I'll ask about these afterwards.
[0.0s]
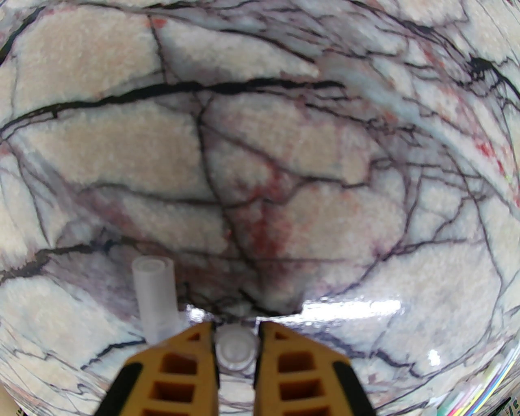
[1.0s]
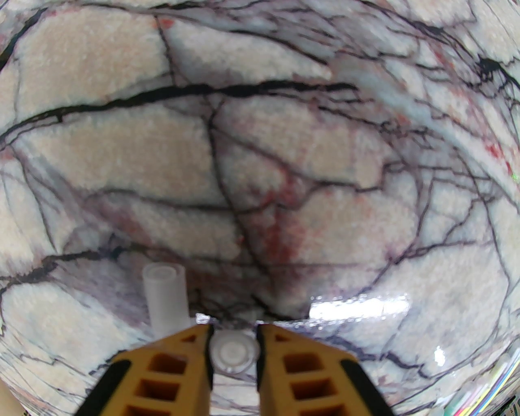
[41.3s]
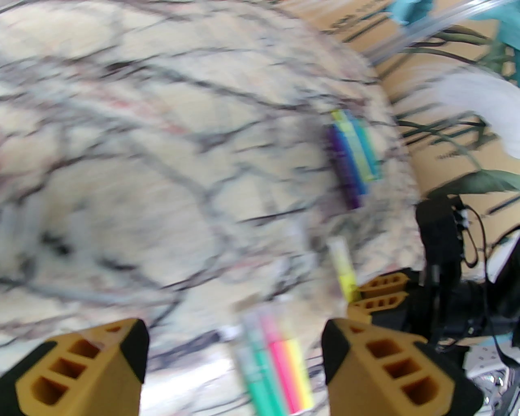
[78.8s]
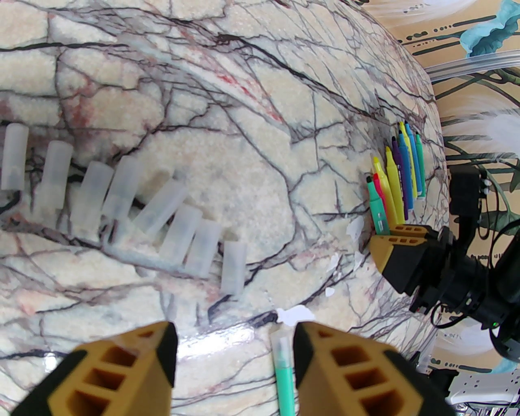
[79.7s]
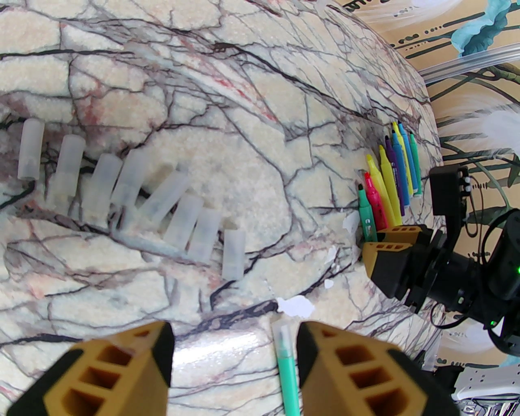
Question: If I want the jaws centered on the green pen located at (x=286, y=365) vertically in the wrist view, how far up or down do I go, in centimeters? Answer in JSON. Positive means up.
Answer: {"up_cm": -14.4}

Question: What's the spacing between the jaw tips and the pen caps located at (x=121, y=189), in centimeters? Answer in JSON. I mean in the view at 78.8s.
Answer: {"estimate_cm": 9.2}

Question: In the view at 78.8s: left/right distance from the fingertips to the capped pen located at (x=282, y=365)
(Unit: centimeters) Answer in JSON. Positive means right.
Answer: {"right_cm": 4.8}

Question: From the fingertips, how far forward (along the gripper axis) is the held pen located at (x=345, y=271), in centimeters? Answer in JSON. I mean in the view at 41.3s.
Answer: {"estimate_cm": 11.3}

